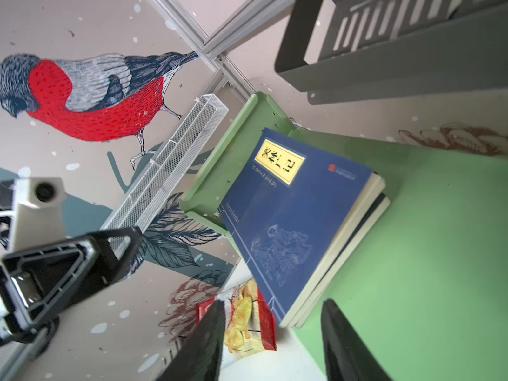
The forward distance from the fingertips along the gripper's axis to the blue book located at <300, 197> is 112 millimeters.
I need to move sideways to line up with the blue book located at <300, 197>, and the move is 24 millimeters right.
